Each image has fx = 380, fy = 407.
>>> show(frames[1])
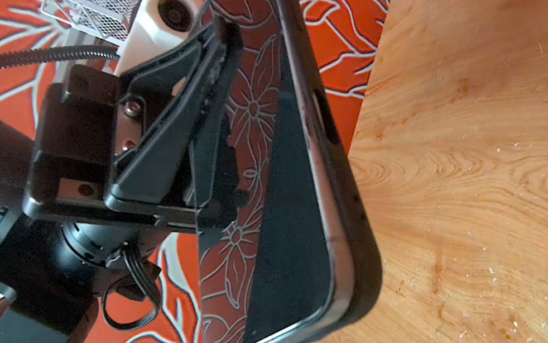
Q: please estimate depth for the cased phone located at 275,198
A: From where the picture was taken, the cased phone located at 275,198 is about 4.6 inches away.
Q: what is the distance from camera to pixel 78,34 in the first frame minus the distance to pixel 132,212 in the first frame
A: The front-to-back separation from pixel 132,212 in the first frame back to pixel 78,34 in the first frame is 16.2 inches.
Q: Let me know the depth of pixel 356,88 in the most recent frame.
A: Along the camera's viewing axis, pixel 356,88 in the most recent frame is 27.5 inches out.
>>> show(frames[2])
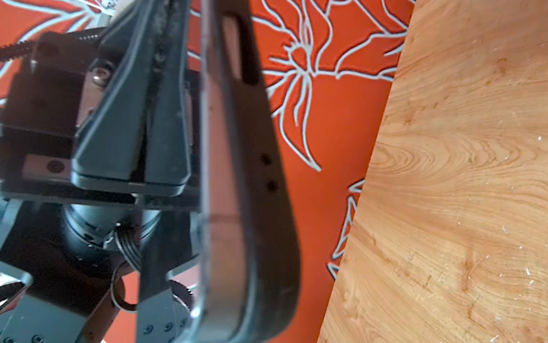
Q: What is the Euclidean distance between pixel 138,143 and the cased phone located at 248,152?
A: Between pixel 138,143 and the cased phone located at 248,152, the distance is 4.1 inches.
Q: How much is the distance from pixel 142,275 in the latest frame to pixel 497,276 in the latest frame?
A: Going straight from pixel 142,275 in the latest frame to pixel 497,276 in the latest frame covers 9.3 inches.
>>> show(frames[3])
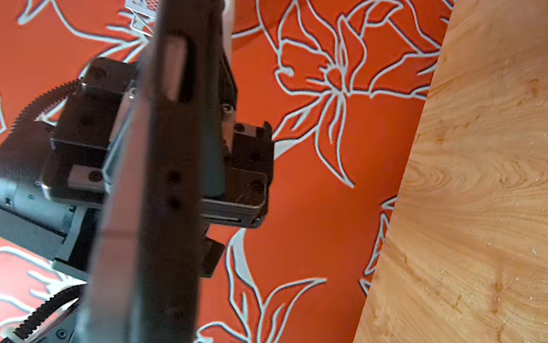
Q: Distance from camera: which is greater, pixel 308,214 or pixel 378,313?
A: Of pixel 308,214 and pixel 378,313, the one with the larger depth is pixel 308,214.
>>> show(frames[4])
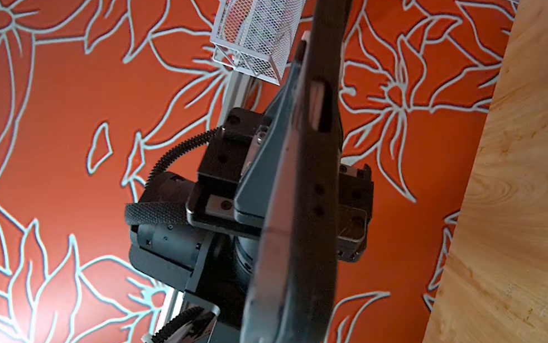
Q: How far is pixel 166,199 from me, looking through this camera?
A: The camera sees pixel 166,199 at a depth of 11.3 inches.
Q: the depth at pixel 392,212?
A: The distance between the lens and pixel 392,212 is 25.5 inches.
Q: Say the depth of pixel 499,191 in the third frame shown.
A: The distance from the camera to pixel 499,191 in the third frame shown is 12.6 inches.
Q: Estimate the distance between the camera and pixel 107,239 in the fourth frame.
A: The estimated depth of pixel 107,239 in the fourth frame from the camera is 28.7 inches.
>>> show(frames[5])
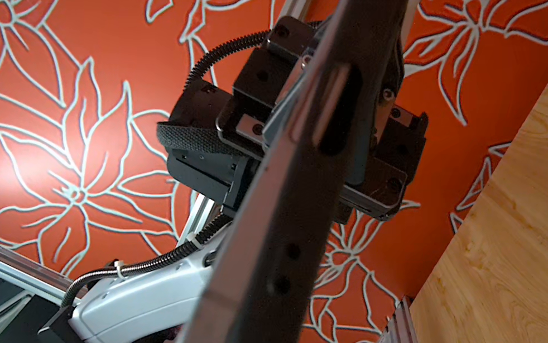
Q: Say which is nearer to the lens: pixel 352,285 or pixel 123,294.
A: Of pixel 352,285 and pixel 123,294, the one in front from the camera's view is pixel 123,294.
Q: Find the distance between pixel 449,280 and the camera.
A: The estimated depth of pixel 449,280 from the camera is 22.0 inches.
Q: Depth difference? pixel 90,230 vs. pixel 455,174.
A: Pixel 90,230 is farther from the camera than pixel 455,174 by 6.1 inches.
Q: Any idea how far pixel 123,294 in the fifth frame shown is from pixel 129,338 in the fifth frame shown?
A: The vector from pixel 123,294 in the fifth frame shown to pixel 129,338 in the fifth frame shown has a length of 2.0 inches.
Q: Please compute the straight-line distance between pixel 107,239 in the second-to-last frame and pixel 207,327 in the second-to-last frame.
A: The segment joining pixel 107,239 in the second-to-last frame and pixel 207,327 in the second-to-last frame has a length of 19.5 inches.
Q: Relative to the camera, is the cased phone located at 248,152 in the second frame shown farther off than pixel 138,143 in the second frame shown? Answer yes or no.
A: No
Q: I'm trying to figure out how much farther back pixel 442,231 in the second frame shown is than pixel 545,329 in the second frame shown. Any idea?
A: From the camera, pixel 442,231 in the second frame shown is more distant than pixel 545,329 in the second frame shown by 5.6 inches.
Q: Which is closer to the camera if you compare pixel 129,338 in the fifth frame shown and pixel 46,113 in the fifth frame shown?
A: Of pixel 129,338 in the fifth frame shown and pixel 46,113 in the fifth frame shown, the shallower in depth is pixel 129,338 in the fifth frame shown.
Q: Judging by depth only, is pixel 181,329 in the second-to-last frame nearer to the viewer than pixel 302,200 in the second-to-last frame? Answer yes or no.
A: No
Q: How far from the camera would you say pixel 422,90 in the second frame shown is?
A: The camera's distance to pixel 422,90 in the second frame shown comes out to 18.9 inches.
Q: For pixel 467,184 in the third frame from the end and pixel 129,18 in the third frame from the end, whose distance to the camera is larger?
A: Looking at pixel 467,184 in the third frame from the end and pixel 129,18 in the third frame from the end, the one further back is pixel 129,18 in the third frame from the end.
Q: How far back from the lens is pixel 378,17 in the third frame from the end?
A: From the lens, pixel 378,17 in the third frame from the end is about 25.7 inches away.
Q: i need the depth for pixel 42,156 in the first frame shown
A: The z-distance from the camera to pixel 42,156 in the first frame shown is 7.5 inches.
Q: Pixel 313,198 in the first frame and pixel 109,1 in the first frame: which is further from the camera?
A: Seen from the camera, of pixel 313,198 in the first frame and pixel 109,1 in the first frame the further one is pixel 109,1 in the first frame.
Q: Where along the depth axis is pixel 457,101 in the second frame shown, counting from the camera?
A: The camera's distance to pixel 457,101 in the second frame shown comes out to 15.0 inches.
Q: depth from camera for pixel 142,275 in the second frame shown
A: The distance between the lens and pixel 142,275 in the second frame shown is 7.9 inches.
